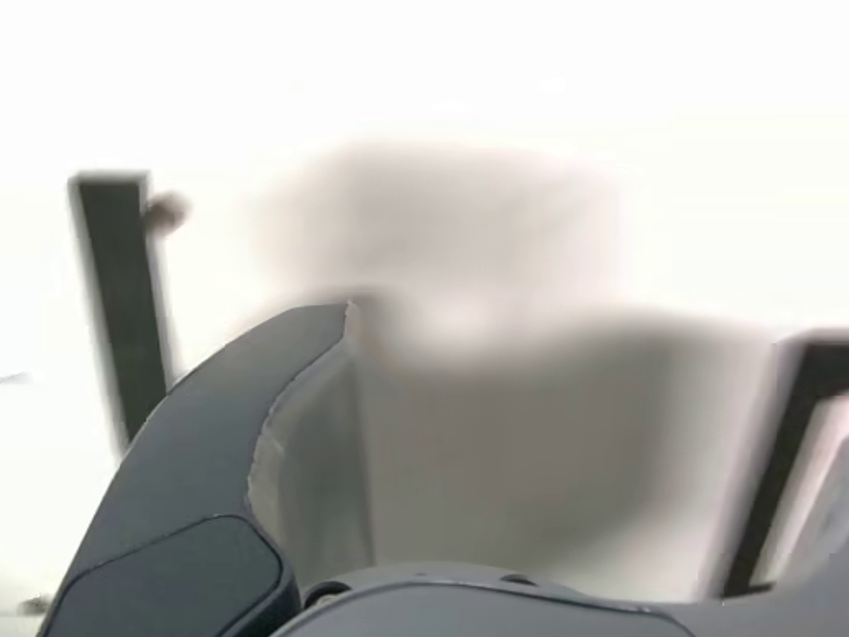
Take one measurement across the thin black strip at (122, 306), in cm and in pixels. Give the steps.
Physical size: about 1.6 cm
Edges: (100, 310), (159, 302)
Size in pixels = sqrt((159 - 100)^2 + (310 - 302)^2) = 60 px
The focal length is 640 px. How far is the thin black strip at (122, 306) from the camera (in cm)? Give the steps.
Depth = focal length * physical size / size in pixels = 640 * 1.6 / 60 = 17.1 cm
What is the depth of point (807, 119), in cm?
15.1
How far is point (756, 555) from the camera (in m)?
0.208
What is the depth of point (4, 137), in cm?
15.5
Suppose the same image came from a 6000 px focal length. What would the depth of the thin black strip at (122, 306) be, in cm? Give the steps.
Depth = focal length * physical size / size in pixels = 6000 * 1.6 / 60 = 160.0 cm
